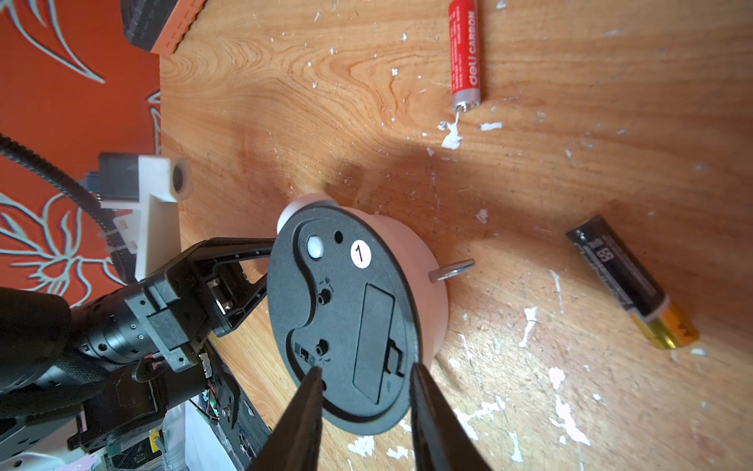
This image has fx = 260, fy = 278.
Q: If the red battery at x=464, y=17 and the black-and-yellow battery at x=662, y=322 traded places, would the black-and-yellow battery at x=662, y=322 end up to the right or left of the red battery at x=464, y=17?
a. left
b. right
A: a
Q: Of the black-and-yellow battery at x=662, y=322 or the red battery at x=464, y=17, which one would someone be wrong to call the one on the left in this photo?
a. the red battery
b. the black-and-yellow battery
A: b
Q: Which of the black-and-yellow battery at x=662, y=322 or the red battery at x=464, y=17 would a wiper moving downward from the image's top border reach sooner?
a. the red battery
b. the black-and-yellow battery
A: a
